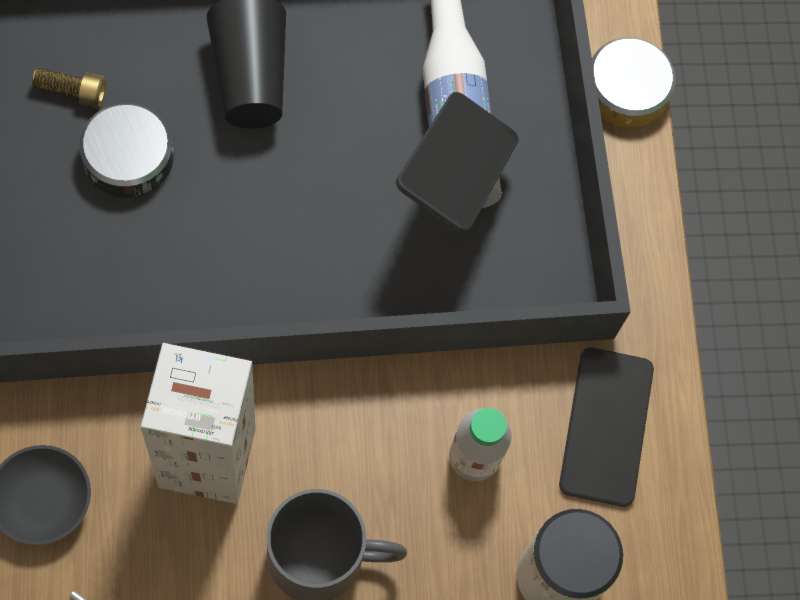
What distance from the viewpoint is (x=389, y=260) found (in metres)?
1.51

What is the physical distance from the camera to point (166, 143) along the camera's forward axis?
1.50 meters

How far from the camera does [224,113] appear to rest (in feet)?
4.96

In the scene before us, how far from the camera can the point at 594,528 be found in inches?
52.43

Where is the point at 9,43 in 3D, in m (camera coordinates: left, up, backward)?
(0.377, 0.247, -1.565)

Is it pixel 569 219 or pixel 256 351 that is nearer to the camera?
pixel 256 351

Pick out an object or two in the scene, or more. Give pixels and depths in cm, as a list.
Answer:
- can (571, 558): 132.2 cm

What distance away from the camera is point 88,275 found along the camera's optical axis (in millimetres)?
1490

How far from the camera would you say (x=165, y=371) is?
1258 millimetres

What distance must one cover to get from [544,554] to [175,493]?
1.100 feet

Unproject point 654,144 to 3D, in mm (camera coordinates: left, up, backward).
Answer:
(-248, 151, -1580)

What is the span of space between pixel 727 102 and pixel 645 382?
1.20m

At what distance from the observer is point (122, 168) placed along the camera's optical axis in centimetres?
149.0

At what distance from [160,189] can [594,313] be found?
423 millimetres

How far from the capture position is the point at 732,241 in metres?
2.50

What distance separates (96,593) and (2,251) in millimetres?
330

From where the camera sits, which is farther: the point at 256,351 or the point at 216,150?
the point at 216,150
